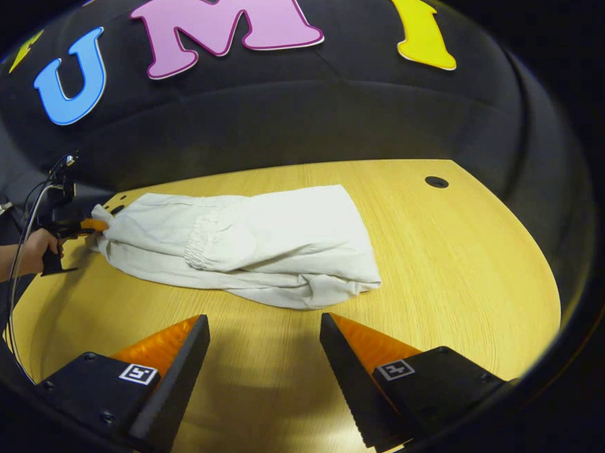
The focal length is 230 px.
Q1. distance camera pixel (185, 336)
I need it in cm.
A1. Roughly 10.5 cm

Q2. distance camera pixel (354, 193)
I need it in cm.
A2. Roughly 41.9 cm

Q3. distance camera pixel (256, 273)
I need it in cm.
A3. Roughly 26.3 cm

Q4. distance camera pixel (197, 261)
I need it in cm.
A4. Roughly 27.3 cm

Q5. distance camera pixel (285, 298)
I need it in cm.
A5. Roughly 23.3 cm

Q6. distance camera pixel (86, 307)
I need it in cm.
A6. Roughly 20.5 cm

